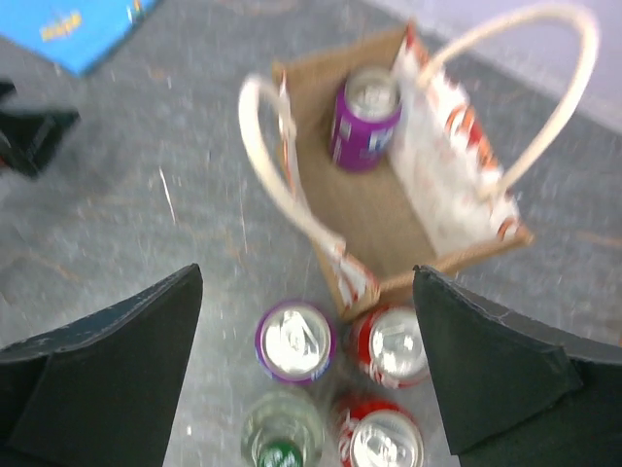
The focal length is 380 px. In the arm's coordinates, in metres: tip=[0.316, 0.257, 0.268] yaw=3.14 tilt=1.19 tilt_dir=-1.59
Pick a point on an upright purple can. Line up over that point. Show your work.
Upright purple can: at (366, 117)
Going straight down, the gripper lands at: (298, 314)
Offset right in the image ≈ 0.062 m
Offset up in the image ≈ 0.178 m
Image right, in the arm's axes = (cos(yaw), sin(yaw)) = (cos(3.14), sin(3.14)) = (-1.000, 0.002)
Image up, in the arm's axes = (-sin(yaw), cos(yaw)) = (-0.002, -1.000)
Move = offset right × image right + offset up × image up = 0.062 × (-1.000, 0.002) + 0.178 × (-0.002, -1.000) = (-0.062, -0.178) m
New position = tip + move = (0.316, 0.257) + (-0.062, -0.178) = (0.254, 0.079) m
Distance to move = √((-0.062)² + (-0.178)²) = 0.188 m
Lined up to begin with (within 0.02 m)? 0.188 ≥ 0.02, so no
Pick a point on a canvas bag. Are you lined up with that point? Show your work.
Canvas bag: at (374, 213)
Going straight down, the gripper lands at: (298, 314)
Offset right in the image ≈ 0.090 m
Offset up in the image ≈ 0.125 m
Image right, in the arm's axes = (cos(yaw), sin(yaw)) = (cos(3.14), sin(3.14)) = (-1.000, 0.002)
Image up, in the arm's axes = (-sin(yaw), cos(yaw)) = (-0.002, -1.000)
Move = offset right × image right + offset up × image up = 0.090 × (-1.000, 0.002) + 0.125 × (-0.002, -1.000) = (-0.090, -0.125) m
New position = tip + move = (0.316, 0.257) + (-0.090, -0.125) = (0.226, 0.132) m
Distance to move = √((-0.090)² + (-0.125)²) = 0.154 m
Lined up (within 0.02 m)? 0.154 ≥ 0.02, so no
